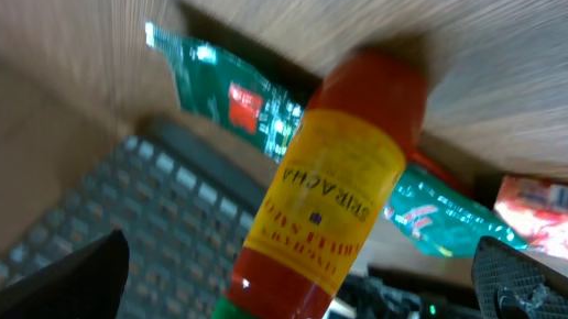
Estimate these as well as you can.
How far laterally do the gripper fingers have to travel to be aligned with the red-orange sauce bottle at <351, 147>?
=> 0.9 in to the right
What is the depth gap between the gripper fingertips and the red-orange sauce bottle at <351, 147>, along the approach direction only?
=> About 2.8 in
